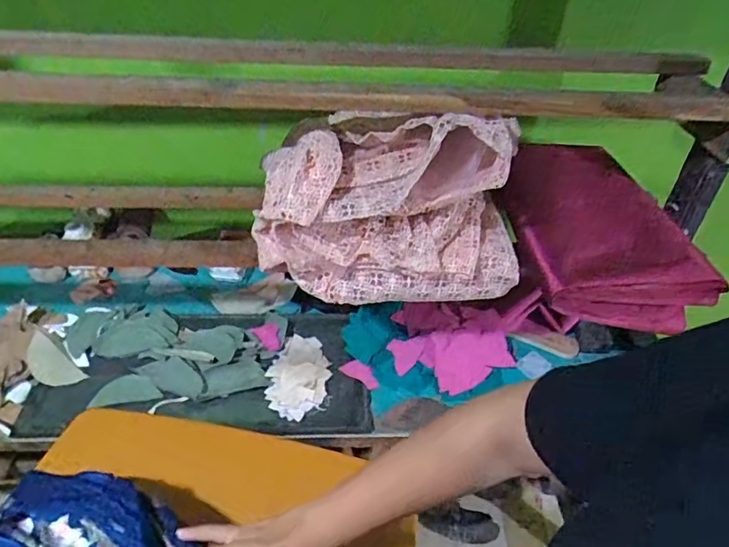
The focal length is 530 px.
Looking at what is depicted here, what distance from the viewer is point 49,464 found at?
659 millimetres

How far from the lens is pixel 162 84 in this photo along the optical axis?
581 mm

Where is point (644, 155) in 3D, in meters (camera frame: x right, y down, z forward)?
(0.542, -0.227, 1.027)

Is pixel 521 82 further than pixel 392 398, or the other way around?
pixel 392 398

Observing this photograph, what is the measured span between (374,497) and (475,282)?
316mm

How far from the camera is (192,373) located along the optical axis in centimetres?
83.2

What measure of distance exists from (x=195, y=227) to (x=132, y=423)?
1.620 ft

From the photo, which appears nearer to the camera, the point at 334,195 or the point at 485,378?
the point at 334,195

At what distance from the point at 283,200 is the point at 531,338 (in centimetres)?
57.4

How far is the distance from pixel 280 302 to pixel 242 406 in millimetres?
238

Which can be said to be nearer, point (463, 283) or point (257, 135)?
point (463, 283)

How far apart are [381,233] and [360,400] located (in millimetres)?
322

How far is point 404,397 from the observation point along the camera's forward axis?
34.04 inches

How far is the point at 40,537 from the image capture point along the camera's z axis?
516mm

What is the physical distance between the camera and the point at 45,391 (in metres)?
0.84

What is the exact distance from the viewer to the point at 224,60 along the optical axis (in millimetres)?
700

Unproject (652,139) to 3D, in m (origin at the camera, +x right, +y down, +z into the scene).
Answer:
(0.533, -0.249, 0.983)

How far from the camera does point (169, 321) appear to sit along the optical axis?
942 millimetres

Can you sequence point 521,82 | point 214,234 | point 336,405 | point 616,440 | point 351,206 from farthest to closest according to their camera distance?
point 214,234
point 336,405
point 521,82
point 351,206
point 616,440

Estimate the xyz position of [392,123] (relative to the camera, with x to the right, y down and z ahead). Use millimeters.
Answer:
(35, -191, 678)

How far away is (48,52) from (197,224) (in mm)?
449

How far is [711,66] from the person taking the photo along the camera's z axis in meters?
0.71

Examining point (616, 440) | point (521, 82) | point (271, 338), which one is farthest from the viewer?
point (271, 338)
